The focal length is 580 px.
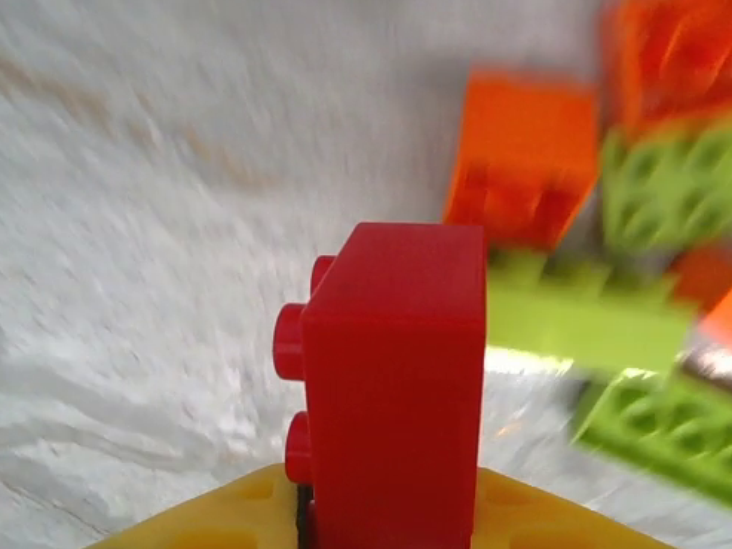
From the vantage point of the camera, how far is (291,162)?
0.166m

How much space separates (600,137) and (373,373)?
0.380 ft

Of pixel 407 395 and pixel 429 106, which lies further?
pixel 429 106

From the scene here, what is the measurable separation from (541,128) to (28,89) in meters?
0.143

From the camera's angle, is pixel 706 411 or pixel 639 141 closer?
pixel 639 141

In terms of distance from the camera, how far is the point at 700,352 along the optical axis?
17.0cm

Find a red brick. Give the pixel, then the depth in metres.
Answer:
(392, 419), 0.065 metres

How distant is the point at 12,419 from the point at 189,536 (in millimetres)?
168

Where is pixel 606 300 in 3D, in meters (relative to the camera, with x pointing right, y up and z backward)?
(0.058, -0.006, -0.139)

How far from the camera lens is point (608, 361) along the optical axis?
141mm

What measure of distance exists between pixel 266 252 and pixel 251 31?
61mm

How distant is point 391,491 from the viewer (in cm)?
6.9

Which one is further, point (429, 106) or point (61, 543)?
point (61, 543)

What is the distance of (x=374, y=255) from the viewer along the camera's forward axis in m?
0.078

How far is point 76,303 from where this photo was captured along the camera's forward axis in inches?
7.34

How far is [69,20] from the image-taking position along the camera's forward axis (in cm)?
16.1

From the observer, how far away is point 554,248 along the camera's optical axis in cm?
14.8

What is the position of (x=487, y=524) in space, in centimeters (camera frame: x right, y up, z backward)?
(1.5, -3.1, -7.2)

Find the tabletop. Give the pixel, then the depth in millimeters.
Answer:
(113,226), 177 millimeters
